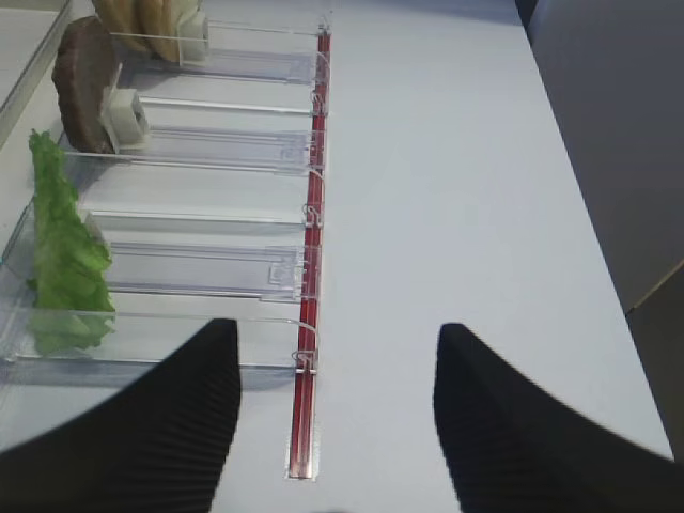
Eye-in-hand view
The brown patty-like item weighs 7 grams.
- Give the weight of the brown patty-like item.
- 7 grams
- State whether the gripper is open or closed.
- Open
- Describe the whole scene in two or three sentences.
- A clear plastic rack with several compartments and a red strip along one side sits on a white surface. Along its left side are a leafy green item, a brown patty-like item and some tan items at the top edge. Two dark gripper fingers reach in from the bottom of the view.
- How far does the camera sit from the red strip at [313, 213]?
- approximately 36.8 cm
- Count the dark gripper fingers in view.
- Two
- What's the camera's distance to pixel [61, 22]?
- approximately 46.0 cm
